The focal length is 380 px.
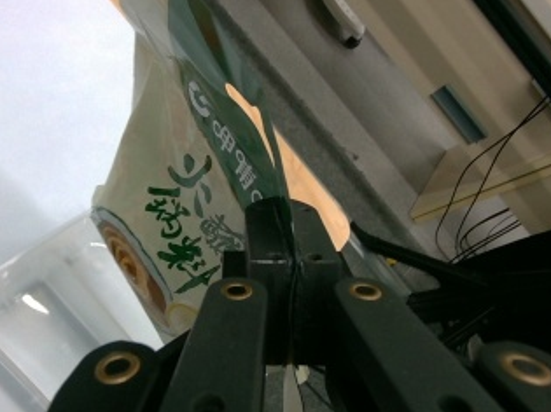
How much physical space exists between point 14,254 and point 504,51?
124.4 centimetres

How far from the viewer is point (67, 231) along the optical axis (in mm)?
271

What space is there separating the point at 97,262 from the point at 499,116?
4.102 feet

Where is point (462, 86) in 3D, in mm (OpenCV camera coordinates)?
(563, -363, 1193)

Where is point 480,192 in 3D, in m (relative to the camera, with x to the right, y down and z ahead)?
(0.677, -0.044, 1.316)

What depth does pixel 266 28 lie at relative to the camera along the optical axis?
149.8 centimetres

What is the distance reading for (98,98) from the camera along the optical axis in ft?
1.065

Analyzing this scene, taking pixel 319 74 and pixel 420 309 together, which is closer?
pixel 420 309

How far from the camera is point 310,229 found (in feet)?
0.301

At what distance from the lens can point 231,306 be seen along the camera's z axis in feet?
0.216

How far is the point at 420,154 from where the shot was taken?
1.757 metres

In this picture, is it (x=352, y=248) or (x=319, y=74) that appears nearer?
(x=352, y=248)

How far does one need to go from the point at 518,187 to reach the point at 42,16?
135.9 centimetres

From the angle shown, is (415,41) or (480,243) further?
(480,243)

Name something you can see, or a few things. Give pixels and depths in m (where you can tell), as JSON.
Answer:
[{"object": "bin", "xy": [6, 337], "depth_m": 0.228}, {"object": "packet", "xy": [181, 226]}]

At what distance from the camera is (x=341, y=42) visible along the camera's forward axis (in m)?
1.748

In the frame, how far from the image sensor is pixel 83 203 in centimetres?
28.5

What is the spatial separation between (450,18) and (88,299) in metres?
1.211
